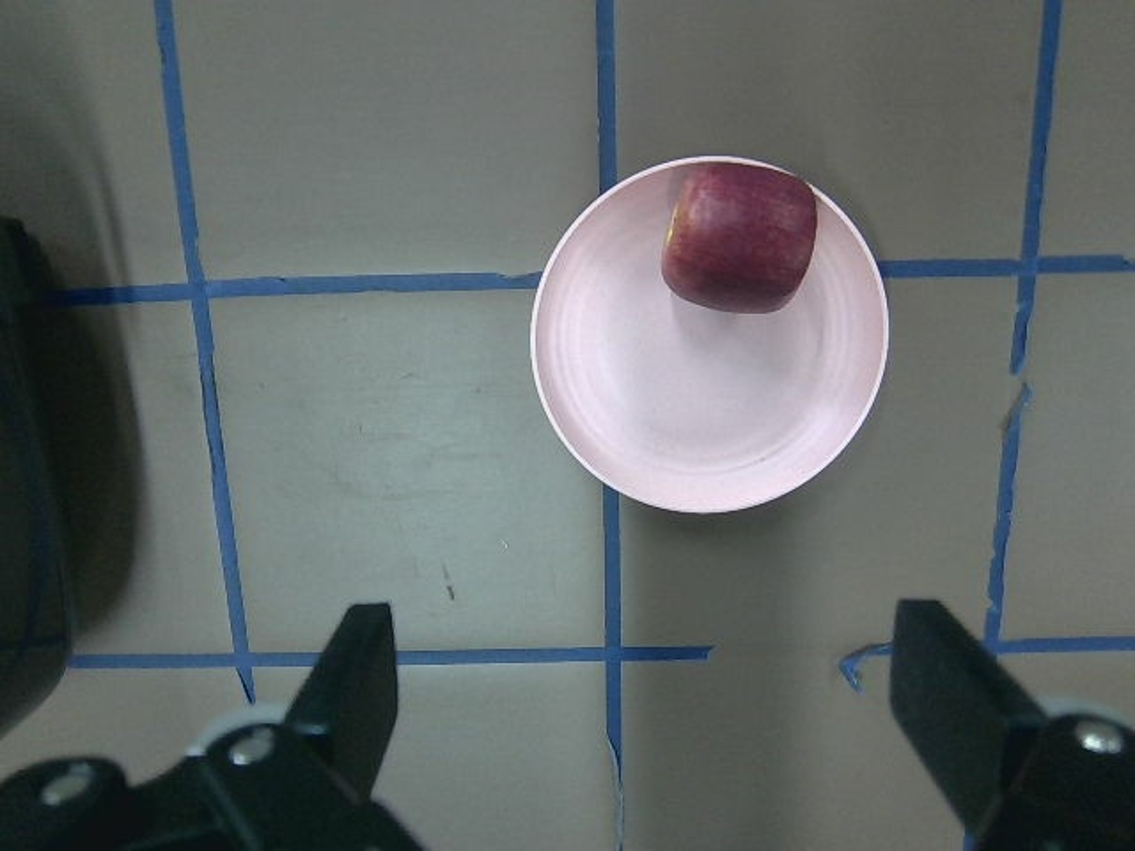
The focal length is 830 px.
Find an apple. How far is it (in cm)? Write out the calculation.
Location: (738, 238)
Endpoints: (722, 311), (759, 165)
Apparent size = sqrt((759 - 722)^2 + (311 - 165)^2) = 151 px
Physical size ≈ 7.3 cm
Distance = focal length * physical size / apparent size = 830 * 7.3 / 151 = 40.1 cm
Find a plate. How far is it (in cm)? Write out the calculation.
Location: (710, 408)
Endpoints: (551, 260), (868, 414)
Apparent size = sqrt((868 - 551)^2 + (414 - 260)^2) = 352 px
Physical size ≈ 19.8 cm
Distance = focal length * physical size / apparent size = 830 * 19.8 / 352 = 46.7 cm
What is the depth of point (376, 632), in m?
0.13
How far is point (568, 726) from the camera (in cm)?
54.4
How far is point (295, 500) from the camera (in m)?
0.51
